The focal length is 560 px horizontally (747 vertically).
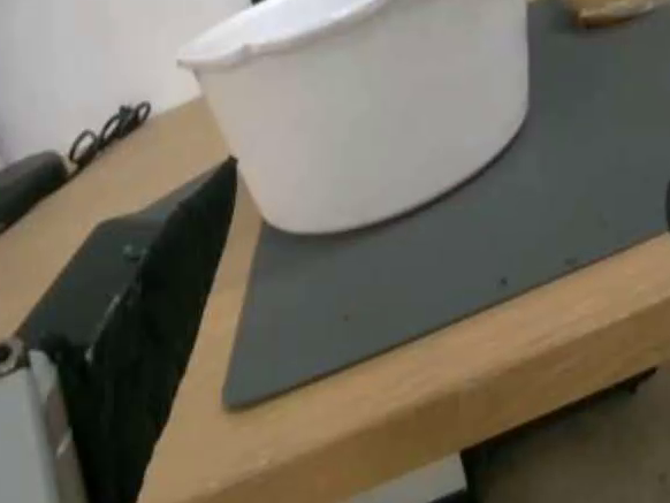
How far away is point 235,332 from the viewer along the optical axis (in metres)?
0.304

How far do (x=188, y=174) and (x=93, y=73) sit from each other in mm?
376

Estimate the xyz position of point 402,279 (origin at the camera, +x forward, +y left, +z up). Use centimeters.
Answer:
(27.2, -3.3, -1.0)

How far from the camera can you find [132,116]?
0.811m

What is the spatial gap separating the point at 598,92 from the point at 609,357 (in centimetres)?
17.2

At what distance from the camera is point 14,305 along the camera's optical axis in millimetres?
454

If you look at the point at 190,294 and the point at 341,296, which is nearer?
the point at 190,294

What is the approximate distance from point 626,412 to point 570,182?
1.051 metres

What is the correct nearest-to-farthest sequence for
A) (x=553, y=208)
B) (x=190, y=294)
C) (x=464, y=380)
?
1. (x=190, y=294)
2. (x=464, y=380)
3. (x=553, y=208)

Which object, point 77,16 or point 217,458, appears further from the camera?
point 77,16

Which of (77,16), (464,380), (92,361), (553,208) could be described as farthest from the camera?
(77,16)

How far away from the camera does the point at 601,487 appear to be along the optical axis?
1.061m

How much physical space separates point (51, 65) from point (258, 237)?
61.1 cm

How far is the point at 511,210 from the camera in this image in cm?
27.7

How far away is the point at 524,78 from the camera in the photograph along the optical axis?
0.326 m

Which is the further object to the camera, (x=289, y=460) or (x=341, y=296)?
(x=341, y=296)

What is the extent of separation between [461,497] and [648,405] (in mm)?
431

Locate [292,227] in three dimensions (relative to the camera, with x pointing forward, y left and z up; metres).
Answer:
(0.336, 0.024, 0.012)

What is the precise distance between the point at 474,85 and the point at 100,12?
67.8cm

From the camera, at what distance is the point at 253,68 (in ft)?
0.913

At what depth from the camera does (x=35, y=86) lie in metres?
0.841

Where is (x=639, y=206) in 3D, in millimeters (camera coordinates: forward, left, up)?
(238, -138, 15)

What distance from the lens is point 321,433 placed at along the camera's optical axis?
0.229 m
